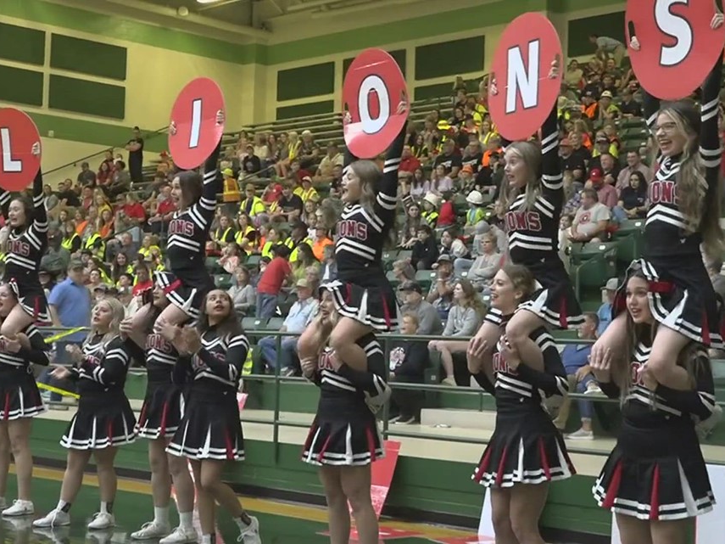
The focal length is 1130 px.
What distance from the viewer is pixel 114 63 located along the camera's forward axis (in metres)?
23.8

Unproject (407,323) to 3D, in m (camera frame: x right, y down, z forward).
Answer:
(0.37, 0.42, 9.17)

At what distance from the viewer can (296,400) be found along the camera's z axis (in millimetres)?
9344

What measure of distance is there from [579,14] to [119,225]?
896 centimetres

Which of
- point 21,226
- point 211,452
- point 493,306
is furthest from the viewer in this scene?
point 21,226

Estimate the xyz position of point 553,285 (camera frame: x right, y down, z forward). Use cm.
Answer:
(79, 6, 467)

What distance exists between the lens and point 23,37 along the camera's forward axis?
2252 centimetres

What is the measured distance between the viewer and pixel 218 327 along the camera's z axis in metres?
6.12

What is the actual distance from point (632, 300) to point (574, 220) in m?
7.11

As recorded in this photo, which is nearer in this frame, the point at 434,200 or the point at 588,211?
the point at 588,211

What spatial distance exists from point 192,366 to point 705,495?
10.2 ft

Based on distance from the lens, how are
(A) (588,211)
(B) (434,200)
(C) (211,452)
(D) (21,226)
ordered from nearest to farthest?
(C) (211,452) < (D) (21,226) < (A) (588,211) < (B) (434,200)

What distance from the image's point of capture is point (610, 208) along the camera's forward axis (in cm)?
1110

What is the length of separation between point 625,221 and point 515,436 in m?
6.39

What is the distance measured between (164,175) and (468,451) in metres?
13.8

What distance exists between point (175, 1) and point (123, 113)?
105 inches

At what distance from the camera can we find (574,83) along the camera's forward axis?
17.6 meters

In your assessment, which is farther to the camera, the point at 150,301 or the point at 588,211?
the point at 588,211

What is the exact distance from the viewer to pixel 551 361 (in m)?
4.66

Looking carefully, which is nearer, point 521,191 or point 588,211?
point 521,191

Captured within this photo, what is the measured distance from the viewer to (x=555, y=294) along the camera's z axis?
15.3 ft

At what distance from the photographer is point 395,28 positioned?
76.1ft

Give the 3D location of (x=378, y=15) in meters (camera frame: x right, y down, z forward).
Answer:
(0.34, -5.33, 23.48)
